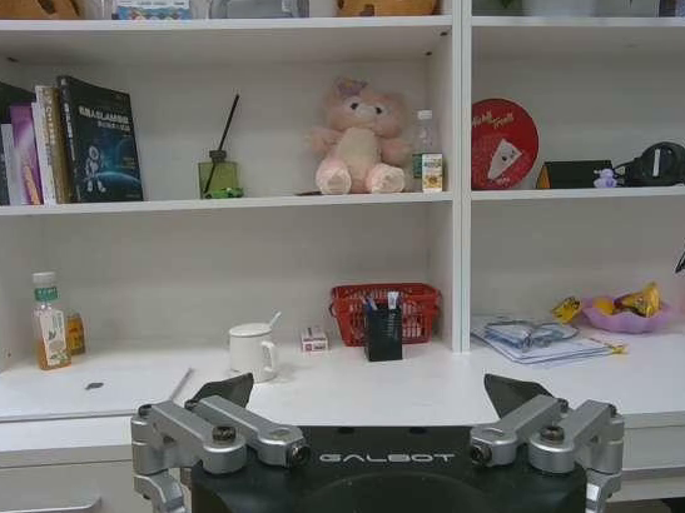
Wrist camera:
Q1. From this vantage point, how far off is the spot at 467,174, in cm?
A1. 101.4 centimeters.

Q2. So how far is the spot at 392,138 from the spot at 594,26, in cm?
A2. 45.9 centimeters.

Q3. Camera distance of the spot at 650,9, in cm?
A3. 119.3 centimeters.

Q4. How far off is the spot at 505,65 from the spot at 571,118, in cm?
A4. 21.9 centimeters.

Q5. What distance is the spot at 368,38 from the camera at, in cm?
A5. 102.8 centimeters.

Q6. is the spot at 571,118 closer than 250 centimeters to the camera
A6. Yes.

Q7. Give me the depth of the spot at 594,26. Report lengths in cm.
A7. 97.1 centimeters.

